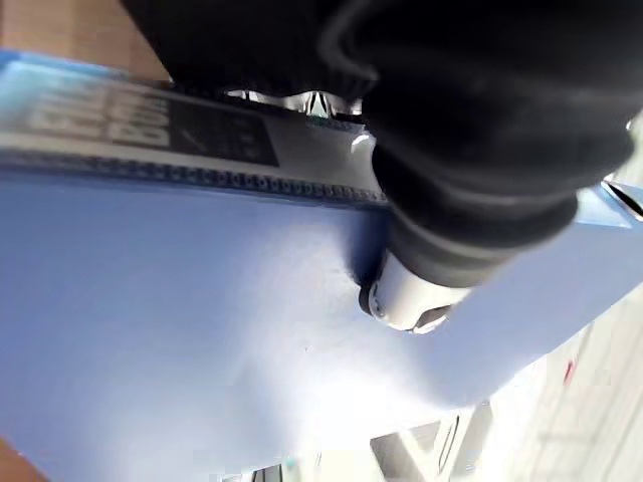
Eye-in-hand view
- Would the spot at [252, 261] be farther from the viewpoint than the spot at [434, 205]? Return JSON.
- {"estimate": true}
- Looking at this photo, what's the depth of the blue cover at [201, 301] in mm? Return JSON.
- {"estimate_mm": 94}
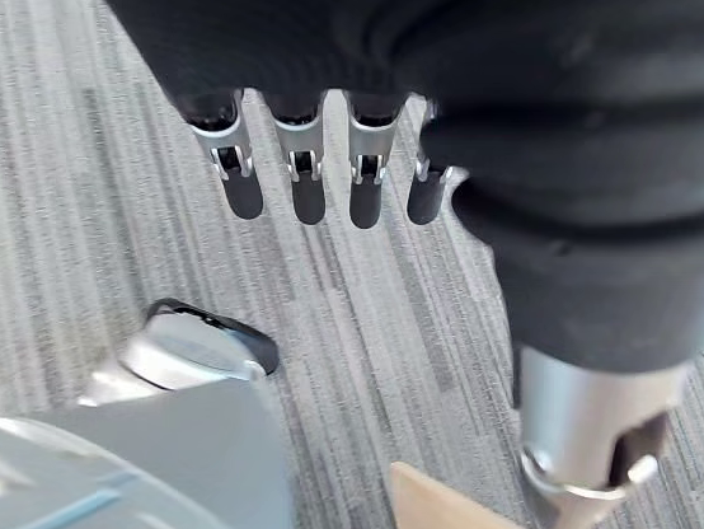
- Would the carpet at [48, 200] be farther from the viewpoint than the spot at [689, 434]? Return JSON.
- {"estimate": false}
- Looking at this photo, what's the depth of the spot at [6, 303] in mm? Return JSON.
- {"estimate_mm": 479}
